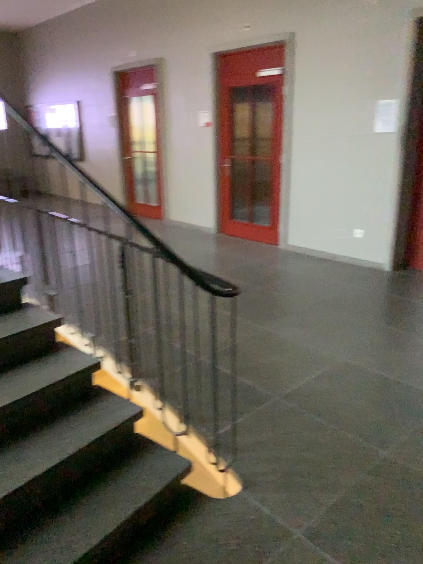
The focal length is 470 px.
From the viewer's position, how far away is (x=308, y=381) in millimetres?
2889

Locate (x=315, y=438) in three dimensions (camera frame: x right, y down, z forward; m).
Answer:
(0.53, 0.83, 2.36)

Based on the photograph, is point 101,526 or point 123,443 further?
point 123,443

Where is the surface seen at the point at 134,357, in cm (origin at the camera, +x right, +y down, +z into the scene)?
(-50, 54, 308)

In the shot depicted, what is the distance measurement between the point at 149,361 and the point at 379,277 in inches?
107

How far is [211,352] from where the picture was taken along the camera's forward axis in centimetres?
258

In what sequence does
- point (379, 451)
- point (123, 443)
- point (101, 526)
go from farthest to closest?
point (379, 451) → point (123, 443) → point (101, 526)

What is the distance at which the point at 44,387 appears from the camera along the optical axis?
6.59 ft

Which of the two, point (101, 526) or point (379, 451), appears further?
point (379, 451)

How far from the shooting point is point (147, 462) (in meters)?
2.01

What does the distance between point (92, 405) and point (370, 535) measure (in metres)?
1.30

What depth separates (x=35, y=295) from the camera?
13.3 feet

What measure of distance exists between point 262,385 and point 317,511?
39.2 inches

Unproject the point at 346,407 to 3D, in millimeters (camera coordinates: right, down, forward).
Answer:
(758, 738, 2607)

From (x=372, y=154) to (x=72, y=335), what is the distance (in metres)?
3.52

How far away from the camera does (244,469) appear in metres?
2.16

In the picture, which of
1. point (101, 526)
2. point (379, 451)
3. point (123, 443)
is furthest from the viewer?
point (379, 451)

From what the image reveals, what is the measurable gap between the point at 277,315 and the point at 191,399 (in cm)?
142

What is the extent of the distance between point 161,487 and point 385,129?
4.21 meters

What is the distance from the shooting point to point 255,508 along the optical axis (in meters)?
1.93

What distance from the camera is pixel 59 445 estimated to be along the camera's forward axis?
1.91 m

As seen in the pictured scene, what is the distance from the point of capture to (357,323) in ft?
12.1
